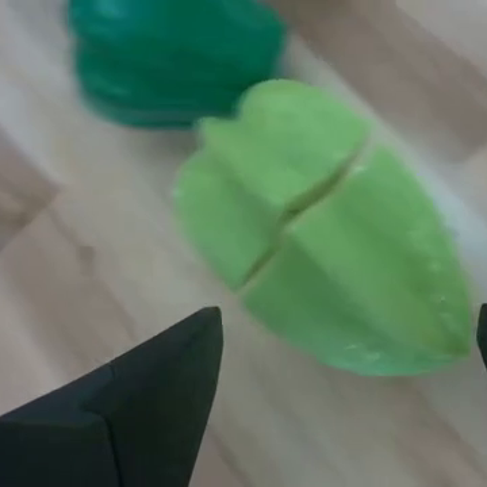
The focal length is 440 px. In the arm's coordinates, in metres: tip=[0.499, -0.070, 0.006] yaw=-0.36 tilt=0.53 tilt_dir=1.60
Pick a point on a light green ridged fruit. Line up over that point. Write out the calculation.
Light green ridged fruit: pixel (315, 230)
Where the gripper would land: (353, 319)
Gap right in the picture ≈ -0.005 m
Gap up in the picture ≈ 0.018 m
Picture right, in the arm's axes = (cos(yaw), sin(yaw)) = (cos(-0.36), sin(-0.36)) = (0.936, -0.352)
Picture up, in the arm's axes = (-sin(yaw), cos(yaw)) = (0.352, 0.936)
Move = gap right × picture right + gap up × picture up = -0.005 × (0.936, -0.352) + 0.018 × (0.352, 0.936) = (0.002, 0.019) m
New position = tip + move = (0.499, -0.070) + (0.002, 0.019) = (0.501, -0.051) m
Length of the move = √(0.002² + 0.019²) = 0.019 m
Lined up already (within 0.02 m)? 0.019 < 0.02, so yes
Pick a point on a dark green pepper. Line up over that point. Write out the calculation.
Dark green pepper: pixel (171, 54)
Where the gripper would land: (353, 319)
Gap right in the picture ≈ -0.044 m
Gap up in the picture ≈ 0.067 m
Picture right, in the arm's axes = (cos(yaw), sin(yaw)) = (cos(-0.36), sin(-0.36)) = (0.936, -0.352)
Picture up, in the arm's axes = (-sin(yaw), cos(yaw)) = (0.352, 0.936)
Move = gap right × picture right + gap up × picture up = -0.044 × (0.936, -0.352) + 0.067 × (0.352, 0.936) = (-0.018, 0.078) m
New position = tip + move = (0.499, -0.070) + (-0.018, 0.078) = (0.481, 0.008) m
Length of the move = √((-0.018)² + 0.078²) = 0.080 m
Lined up already (within 0.02 m)? 0.080 ≥ 0.02, so no
